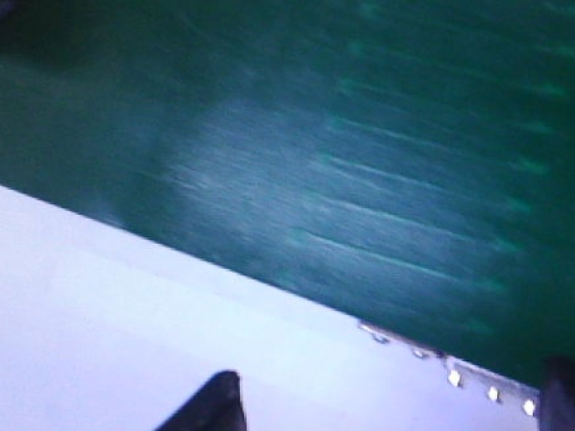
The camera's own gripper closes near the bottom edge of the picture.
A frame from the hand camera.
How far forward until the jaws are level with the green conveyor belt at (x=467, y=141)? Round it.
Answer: 0.14 m or so.
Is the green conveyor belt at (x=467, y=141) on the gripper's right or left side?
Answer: Confirmed: right.
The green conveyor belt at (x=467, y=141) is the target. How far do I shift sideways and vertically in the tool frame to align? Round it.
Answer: Move 0.03 m to the right and 0.02 m up.
